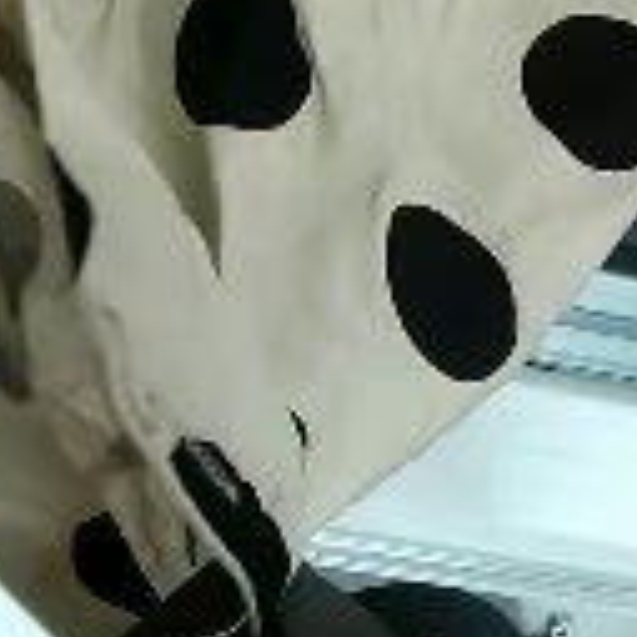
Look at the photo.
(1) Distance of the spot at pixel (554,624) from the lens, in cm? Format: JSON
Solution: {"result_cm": 45.6}
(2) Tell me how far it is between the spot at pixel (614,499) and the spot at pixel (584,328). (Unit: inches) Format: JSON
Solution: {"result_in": 2.9}
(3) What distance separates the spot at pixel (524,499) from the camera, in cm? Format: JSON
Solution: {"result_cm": 43.2}
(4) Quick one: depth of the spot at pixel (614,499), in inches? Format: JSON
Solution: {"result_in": 17.1}
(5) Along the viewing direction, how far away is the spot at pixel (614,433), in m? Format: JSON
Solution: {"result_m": 0.423}
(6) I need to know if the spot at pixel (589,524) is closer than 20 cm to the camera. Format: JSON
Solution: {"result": false}
